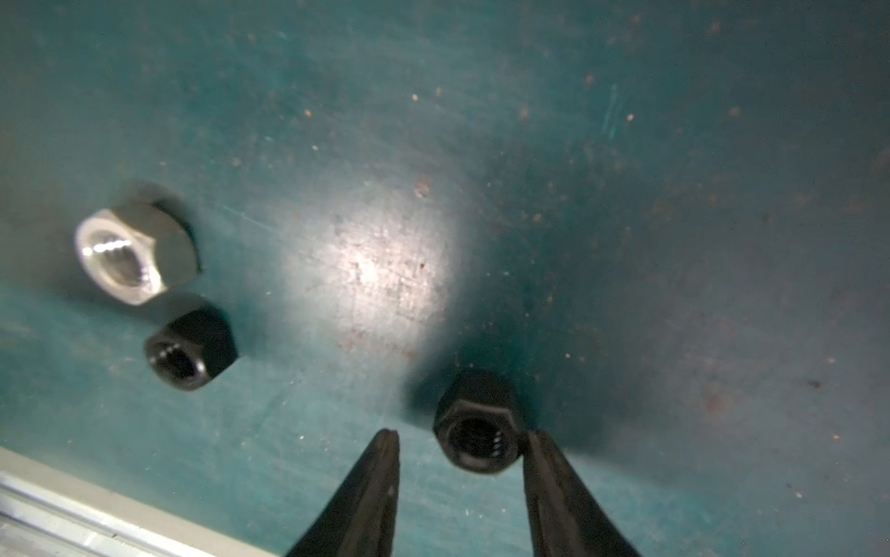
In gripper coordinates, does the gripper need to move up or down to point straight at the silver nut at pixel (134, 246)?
up
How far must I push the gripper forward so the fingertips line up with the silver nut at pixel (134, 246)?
1.4 centimeters
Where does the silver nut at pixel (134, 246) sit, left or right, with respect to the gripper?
left
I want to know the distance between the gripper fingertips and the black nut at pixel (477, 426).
1.3 centimeters
